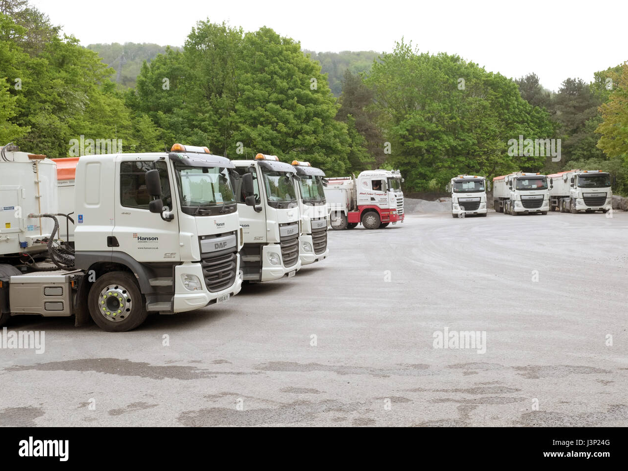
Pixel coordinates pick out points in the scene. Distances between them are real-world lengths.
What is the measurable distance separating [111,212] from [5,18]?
29.8m

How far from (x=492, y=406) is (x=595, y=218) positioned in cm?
3374

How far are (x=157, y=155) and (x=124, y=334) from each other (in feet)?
9.16

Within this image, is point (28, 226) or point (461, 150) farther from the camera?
point (461, 150)

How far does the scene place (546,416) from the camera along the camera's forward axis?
5132 mm

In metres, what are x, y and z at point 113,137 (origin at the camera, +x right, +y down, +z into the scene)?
(-13.70, -6.67, 40.72)

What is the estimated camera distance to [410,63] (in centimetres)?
6353

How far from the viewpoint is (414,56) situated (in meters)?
65.8

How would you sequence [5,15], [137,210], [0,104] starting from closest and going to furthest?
[137,210], [0,104], [5,15]

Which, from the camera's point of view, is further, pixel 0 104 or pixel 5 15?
pixel 5 15

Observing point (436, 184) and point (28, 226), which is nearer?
point (28, 226)

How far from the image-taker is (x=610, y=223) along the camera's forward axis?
30948 mm

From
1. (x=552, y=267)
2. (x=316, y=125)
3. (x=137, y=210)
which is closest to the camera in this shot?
(x=137, y=210)

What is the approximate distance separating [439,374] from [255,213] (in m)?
7.15

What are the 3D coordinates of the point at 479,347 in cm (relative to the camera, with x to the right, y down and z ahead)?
(216, 145, 777)

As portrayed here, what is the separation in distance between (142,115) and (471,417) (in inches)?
2046

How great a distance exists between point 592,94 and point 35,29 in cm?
6388

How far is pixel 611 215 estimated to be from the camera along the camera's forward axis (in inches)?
1531

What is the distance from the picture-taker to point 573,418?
16.7ft

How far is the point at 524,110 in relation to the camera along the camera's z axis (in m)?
65.8

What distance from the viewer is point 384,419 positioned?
5160 millimetres

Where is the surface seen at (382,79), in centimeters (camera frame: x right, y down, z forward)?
(757, -1726, 6612)

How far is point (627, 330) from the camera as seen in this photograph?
851cm
